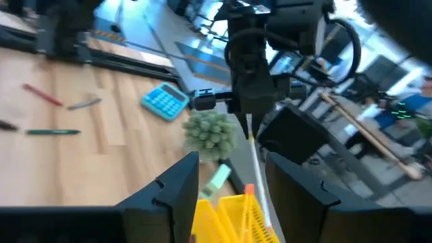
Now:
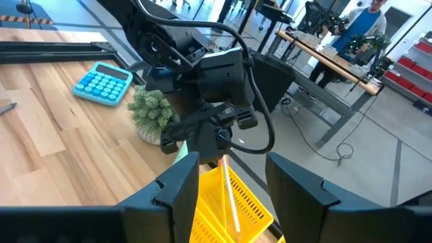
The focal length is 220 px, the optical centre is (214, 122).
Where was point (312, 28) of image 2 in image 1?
[356, 97]
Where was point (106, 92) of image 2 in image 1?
[166, 108]
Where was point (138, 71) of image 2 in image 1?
[193, 98]
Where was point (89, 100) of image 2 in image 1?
[151, 111]
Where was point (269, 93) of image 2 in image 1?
[300, 149]
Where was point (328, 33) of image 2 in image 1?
[372, 105]
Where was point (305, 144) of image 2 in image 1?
hidden
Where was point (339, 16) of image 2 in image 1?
[387, 92]
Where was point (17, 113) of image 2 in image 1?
[99, 107]
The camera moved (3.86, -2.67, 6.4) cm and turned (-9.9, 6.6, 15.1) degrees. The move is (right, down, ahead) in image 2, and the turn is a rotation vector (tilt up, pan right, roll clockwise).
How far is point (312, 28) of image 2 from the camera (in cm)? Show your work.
In image 1: (356, 97)
Lens distortion: small
Corrected for the turn = (356, 97) rotated by (9.9, -6.6, -15.1) degrees = (313, 28)
Parallax in x = 313 - 312 = 1 px, too small to triangulate
Depth by eye ~ 267.2 cm
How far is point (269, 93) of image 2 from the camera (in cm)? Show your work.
In image 1: (300, 149)
Lens distortion: small
Corrected for the turn = (300, 149) rotated by (9.9, -6.6, -15.1) degrees = (271, 92)
Parallax in x = 271 - 269 = 2 px, too small to triangulate
Depth by eye ~ 249.2 cm
